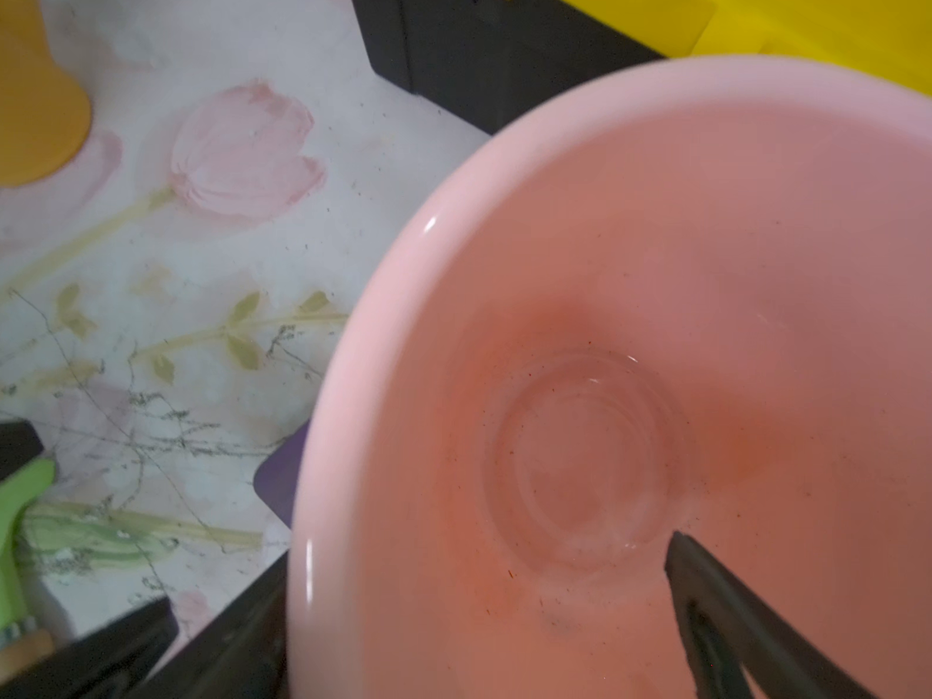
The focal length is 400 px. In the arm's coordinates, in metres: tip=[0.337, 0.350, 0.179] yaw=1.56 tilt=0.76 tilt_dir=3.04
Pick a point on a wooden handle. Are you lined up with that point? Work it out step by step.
Wooden handle: pixel (32, 646)
Where the gripper would land if lowered vertically: (468, 503)
Offset right in the picture ~ -0.226 m
Offset up in the picture ~ -0.064 m
Picture right, in the arm's axes = (cos(yaw), sin(yaw)) = (cos(1.56), sin(1.56)) = (0.011, 1.000)
Picture up, in the arm's axes = (-sin(yaw), cos(yaw)) = (-1.000, 0.011)
Move = offset right * picture right + offset up * picture up = -0.226 * (0.011, 1.000) + (-0.064) * (-1.000, 0.011) = (0.062, -0.227) m
Goal = tip + move = (0.337, 0.350) + (0.062, -0.227) = (0.399, 0.123) m
Length of the move = sqrt(0.062**2 + (-0.227)**2) = 0.235 m
Lined up (within 0.02 m)? 0.235 >= 0.02, so no
